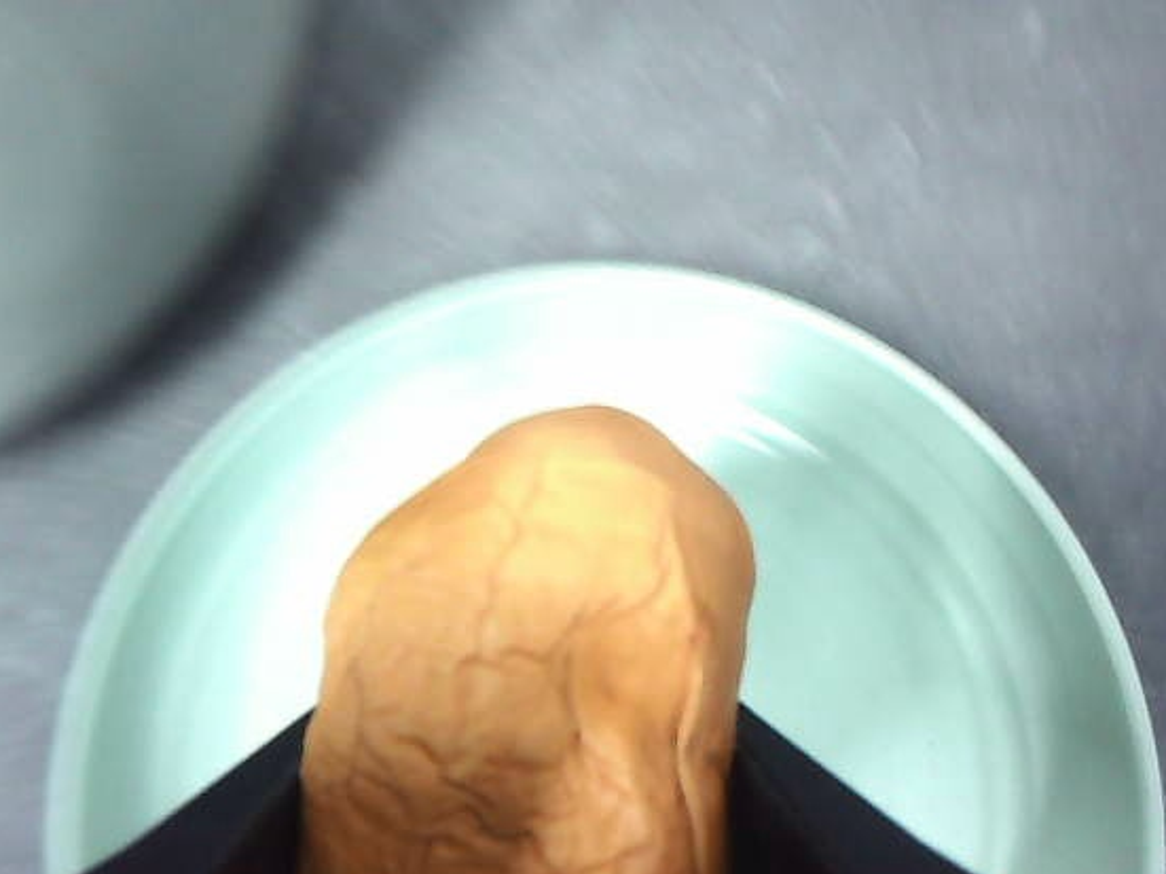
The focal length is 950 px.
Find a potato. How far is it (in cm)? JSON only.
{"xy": [521, 735], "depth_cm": 9.1}
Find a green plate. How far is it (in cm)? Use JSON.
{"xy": [938, 650], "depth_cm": 18.2}
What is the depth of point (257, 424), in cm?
20.9
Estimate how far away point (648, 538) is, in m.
0.098
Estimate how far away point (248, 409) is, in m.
0.208
